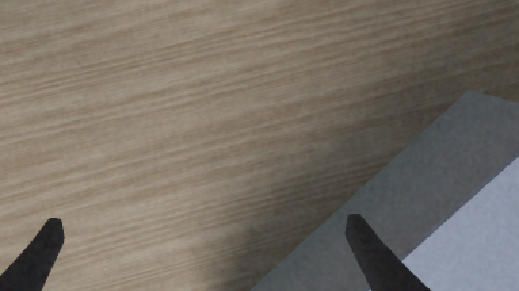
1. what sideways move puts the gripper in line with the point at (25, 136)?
5.2 cm to the left
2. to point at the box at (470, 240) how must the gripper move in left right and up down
7.1 cm to the right; 0.6 cm down
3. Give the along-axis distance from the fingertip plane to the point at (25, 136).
2.2 cm
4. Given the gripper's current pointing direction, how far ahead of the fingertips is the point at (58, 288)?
1.3 cm
